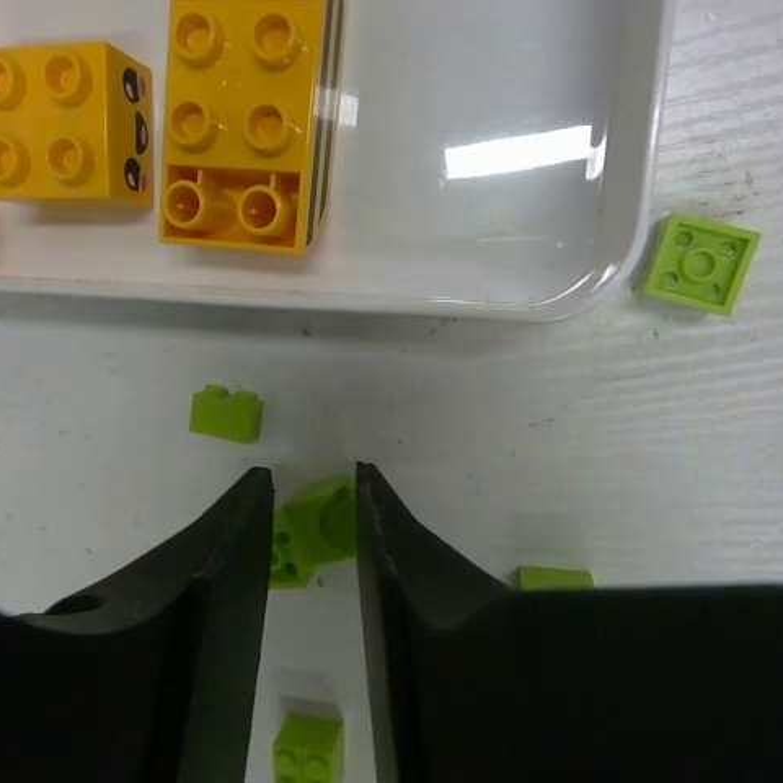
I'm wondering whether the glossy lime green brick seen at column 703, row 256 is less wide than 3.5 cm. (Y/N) Y
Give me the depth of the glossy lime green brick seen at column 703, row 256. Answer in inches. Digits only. 4.8
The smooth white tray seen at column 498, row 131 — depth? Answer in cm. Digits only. 13.4
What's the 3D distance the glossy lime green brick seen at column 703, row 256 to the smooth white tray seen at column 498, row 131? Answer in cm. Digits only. 4.8
